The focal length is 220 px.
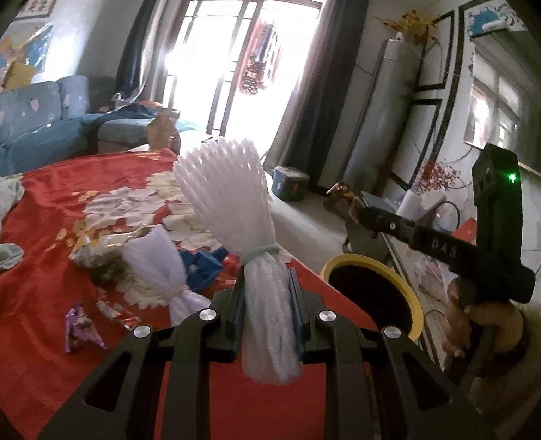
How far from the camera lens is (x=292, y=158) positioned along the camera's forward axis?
80.85 inches

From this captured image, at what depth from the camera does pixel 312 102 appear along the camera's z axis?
5.749 ft

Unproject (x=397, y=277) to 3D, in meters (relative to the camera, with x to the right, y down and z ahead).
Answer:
(0.325, 0.147, 0.473)

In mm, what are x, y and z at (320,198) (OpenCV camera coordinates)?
(506, -214, 2170)

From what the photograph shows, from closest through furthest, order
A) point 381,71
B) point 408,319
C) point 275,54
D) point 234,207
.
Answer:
point 234,207 → point 408,319 → point 381,71 → point 275,54

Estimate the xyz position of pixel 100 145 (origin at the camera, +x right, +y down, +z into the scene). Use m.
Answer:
(-1.524, -0.673, 1.418)

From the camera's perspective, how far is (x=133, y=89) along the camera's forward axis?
177.4 centimetres

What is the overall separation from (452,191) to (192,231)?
1.229 meters

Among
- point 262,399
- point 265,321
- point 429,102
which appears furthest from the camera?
point 429,102

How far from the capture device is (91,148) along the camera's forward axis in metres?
1.394

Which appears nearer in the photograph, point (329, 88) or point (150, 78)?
point (329, 88)

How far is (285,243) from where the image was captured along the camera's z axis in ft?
4.565

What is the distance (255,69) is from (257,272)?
2.998 m

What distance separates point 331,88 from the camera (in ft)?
5.483

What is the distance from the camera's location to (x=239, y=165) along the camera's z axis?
0.391 feet

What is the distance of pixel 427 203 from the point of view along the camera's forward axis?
981 mm

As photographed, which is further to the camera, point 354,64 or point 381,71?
point 354,64

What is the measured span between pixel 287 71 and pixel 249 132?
3.230ft

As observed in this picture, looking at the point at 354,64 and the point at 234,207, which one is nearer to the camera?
the point at 234,207

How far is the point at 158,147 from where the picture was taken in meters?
0.897

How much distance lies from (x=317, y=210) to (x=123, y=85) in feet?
8.522

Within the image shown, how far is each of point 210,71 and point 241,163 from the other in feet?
8.729

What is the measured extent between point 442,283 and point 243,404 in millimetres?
809
